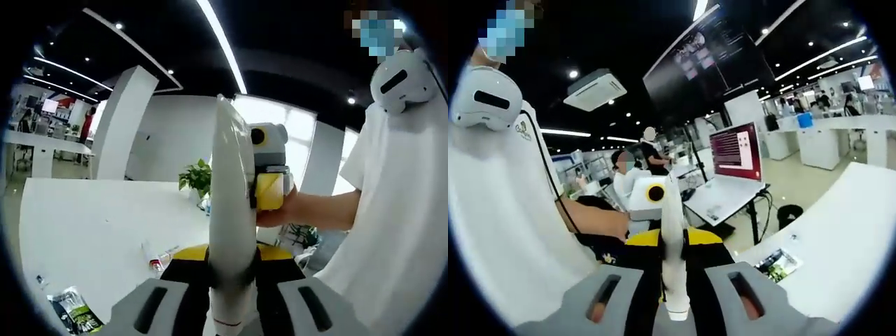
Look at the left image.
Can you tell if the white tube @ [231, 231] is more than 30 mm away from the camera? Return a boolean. True
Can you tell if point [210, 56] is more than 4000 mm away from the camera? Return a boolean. False
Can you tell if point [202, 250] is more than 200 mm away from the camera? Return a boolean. False
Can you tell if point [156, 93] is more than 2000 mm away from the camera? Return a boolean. True
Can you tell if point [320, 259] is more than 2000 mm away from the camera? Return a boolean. False
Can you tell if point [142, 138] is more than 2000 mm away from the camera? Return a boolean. True
